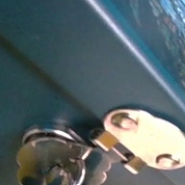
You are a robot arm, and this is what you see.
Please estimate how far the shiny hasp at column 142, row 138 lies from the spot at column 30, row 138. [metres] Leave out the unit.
0.023
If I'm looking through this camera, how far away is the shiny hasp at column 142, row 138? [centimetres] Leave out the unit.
7.0
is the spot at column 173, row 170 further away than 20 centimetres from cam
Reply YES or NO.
NO
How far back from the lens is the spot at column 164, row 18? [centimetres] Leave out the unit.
7.2
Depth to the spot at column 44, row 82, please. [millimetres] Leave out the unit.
67
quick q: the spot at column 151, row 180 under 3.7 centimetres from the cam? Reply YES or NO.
NO
